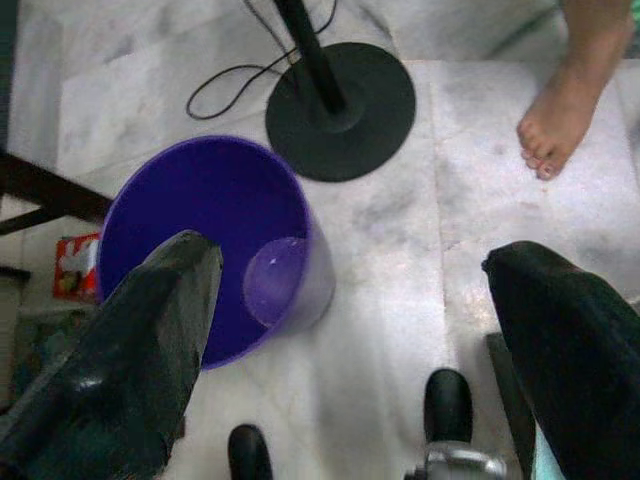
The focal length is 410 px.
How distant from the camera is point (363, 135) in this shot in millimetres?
738

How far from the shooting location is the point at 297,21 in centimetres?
56.3

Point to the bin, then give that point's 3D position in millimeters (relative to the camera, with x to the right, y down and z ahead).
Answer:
(130, 211), at (-232, -31, 504)

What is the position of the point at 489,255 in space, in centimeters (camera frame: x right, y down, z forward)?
(4.3, 0.5, 10.2)

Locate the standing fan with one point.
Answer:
(345, 100)

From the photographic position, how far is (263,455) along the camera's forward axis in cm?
66.2

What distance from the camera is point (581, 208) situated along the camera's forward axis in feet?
2.080

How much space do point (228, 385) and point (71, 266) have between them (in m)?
0.365

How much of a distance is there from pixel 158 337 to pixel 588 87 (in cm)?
71.8

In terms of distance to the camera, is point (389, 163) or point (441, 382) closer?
point (441, 382)

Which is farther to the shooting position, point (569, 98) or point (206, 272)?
point (569, 98)

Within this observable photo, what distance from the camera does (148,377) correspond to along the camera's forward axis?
62 millimetres

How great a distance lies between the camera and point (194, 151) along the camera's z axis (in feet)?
1.597

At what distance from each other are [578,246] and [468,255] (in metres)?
0.161

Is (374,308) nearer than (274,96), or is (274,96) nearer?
(374,308)

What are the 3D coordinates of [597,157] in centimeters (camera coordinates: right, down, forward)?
(44.2, -12.5, 64.5)

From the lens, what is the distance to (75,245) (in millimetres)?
765

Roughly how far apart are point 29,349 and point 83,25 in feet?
2.663

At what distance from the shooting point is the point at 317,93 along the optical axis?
70.3 centimetres
